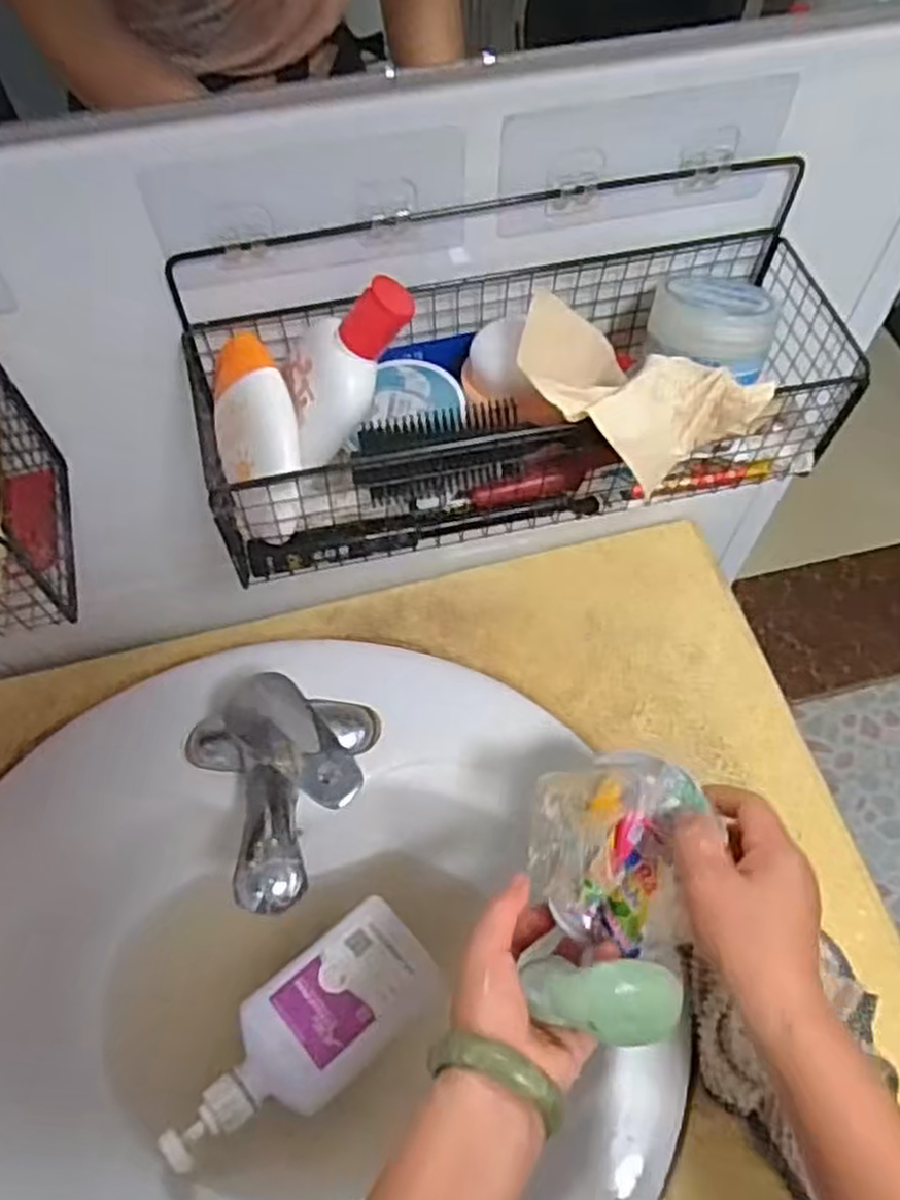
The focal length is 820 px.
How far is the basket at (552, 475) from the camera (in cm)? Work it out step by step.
Opposite edges: (198, 449), (845, 321)
True size ~ 32.3 cm
Size in pixels = sqrt((845 - 198)**2 + (449 - 321)**2) = 660 px
Distance = focal length * true size / size in pixels = 820 * 32.3 / 660 = 40.1 cm
